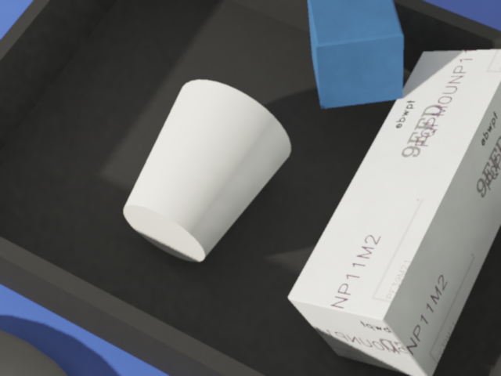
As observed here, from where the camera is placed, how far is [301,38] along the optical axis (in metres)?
0.694

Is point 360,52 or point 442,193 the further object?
point 360,52

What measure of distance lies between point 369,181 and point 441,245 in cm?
6.6

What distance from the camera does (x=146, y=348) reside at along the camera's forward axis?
0.537 meters

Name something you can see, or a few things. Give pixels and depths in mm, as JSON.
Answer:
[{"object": "block", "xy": [356, 51], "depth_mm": 562}]

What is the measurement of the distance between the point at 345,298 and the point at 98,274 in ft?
0.610

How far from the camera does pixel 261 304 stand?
0.590m

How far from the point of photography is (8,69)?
614 millimetres

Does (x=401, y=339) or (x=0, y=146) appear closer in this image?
(x=401, y=339)

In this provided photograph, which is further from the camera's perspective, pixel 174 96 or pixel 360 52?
pixel 174 96

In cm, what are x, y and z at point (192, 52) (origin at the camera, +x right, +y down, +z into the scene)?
(-4.5, -10.7, 68.9)

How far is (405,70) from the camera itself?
67.4cm

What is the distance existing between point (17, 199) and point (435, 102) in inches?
11.85

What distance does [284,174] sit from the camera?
0.636m

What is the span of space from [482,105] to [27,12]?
319 mm

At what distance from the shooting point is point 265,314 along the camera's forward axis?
586 millimetres

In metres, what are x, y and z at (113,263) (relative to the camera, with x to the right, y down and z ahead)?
(-0.094, 0.052, 0.606)

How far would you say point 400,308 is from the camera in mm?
495
